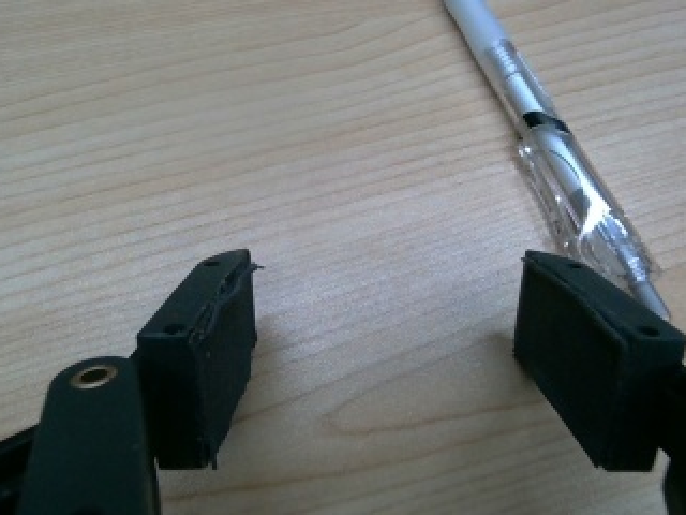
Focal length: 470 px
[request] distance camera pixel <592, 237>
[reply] 11.8 centimetres
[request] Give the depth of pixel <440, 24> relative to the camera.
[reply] 16.9 centimetres
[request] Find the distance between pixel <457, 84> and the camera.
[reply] 15.4 centimetres
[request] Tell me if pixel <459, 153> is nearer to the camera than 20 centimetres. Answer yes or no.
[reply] Yes
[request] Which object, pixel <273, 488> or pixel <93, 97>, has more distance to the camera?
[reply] Pixel <93, 97>
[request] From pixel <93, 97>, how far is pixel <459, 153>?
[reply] 11.8 centimetres
